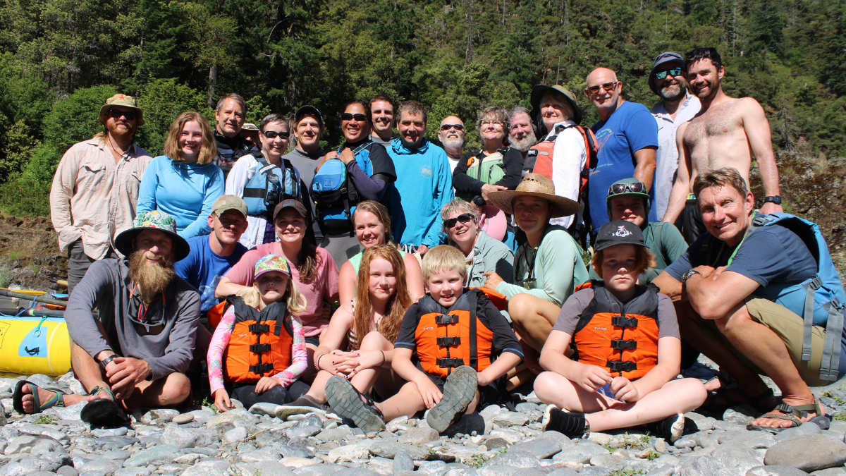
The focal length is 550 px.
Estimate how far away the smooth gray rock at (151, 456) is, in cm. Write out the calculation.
Edge pixels: (124, 462), (178, 454)
Actual span: about 28.9 cm
Apparent span = sqrt((178 - 124)^2 + (462 - 454)^2) = 55 px
Distance = focal length * actual span / apparent span = 550 * 28.9 / 55 = 289.0 cm
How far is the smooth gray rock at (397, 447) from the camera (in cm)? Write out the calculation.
Edge pixels: (368, 447), (428, 453)
Actual span: about 32.8 cm
Apparent span = sqrt((428 - 368)^2 + (453 - 447)^2) = 60 px
Distance = focal length * actual span / apparent span = 550 * 32.8 / 60 = 300.7 cm
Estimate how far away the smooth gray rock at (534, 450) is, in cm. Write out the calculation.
Edge pixels: (507, 452), (557, 441)
Actual span: about 28.2 cm
Apparent span = sqrt((557 - 507)^2 + (452 - 441)^2) = 51 px
Distance = focal length * actual span / apparent span = 550 * 28.2 / 51 = 304.1 cm
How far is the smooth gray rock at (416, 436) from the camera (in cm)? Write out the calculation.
Edge pixels: (398, 439), (438, 432)
Actual span: about 23.7 cm
Apparent span = sqrt((438 - 398)^2 + (439 - 432)^2) = 41 px
Distance = focal length * actual span / apparent span = 550 * 23.7 / 41 = 317.9 cm
